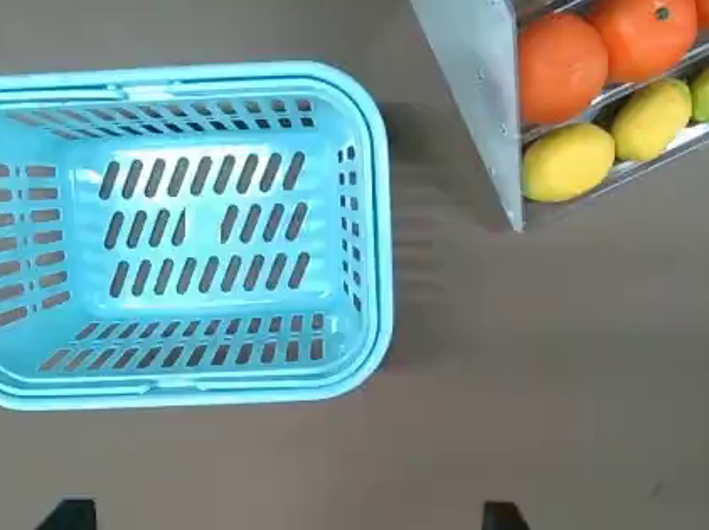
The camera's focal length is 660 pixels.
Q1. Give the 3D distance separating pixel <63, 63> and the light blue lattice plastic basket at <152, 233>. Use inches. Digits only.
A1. 7

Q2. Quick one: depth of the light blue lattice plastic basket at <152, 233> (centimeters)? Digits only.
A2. 62

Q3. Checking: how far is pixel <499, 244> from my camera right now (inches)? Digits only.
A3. 25

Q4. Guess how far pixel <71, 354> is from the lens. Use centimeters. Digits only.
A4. 52

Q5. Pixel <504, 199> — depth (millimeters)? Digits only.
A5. 614

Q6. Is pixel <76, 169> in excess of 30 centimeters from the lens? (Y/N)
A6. Y

